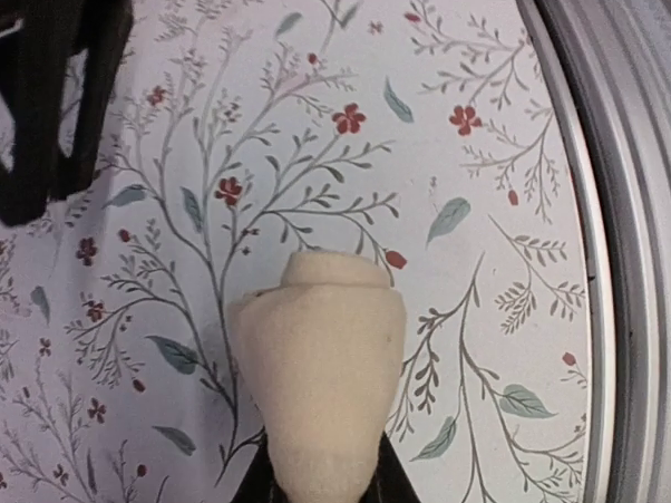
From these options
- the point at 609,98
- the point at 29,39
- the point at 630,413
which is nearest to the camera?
the point at 29,39

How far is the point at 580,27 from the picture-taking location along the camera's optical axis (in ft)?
0.647

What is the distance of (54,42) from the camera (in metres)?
0.061

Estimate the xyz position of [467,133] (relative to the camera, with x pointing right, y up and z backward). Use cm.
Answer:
(7.1, 6.3, -18.8)

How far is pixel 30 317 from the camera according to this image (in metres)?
0.186

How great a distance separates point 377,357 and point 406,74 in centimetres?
17.6

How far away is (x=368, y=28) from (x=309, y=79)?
0.173ft

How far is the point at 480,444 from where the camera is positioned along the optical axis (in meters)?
0.159

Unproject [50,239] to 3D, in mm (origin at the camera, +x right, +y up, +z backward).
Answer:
(-181, 7, -195)

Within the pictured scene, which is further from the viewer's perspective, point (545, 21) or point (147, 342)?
point (545, 21)

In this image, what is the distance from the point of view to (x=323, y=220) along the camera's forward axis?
184mm

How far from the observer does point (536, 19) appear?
20.1 cm

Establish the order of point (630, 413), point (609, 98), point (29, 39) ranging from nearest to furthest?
point (29, 39), point (630, 413), point (609, 98)

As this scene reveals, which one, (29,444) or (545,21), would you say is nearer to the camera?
(29,444)

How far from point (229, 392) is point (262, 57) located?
189mm

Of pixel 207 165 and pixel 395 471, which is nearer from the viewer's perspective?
pixel 395 471

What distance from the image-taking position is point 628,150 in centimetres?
17.9

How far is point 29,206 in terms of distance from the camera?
0.076 meters

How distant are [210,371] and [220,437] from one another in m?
0.034

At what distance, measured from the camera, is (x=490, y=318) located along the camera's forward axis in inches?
6.68

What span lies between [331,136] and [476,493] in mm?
197

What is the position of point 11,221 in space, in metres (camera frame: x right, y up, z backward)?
(-0.085, 0.008, -0.075)

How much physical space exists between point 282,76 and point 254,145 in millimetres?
47
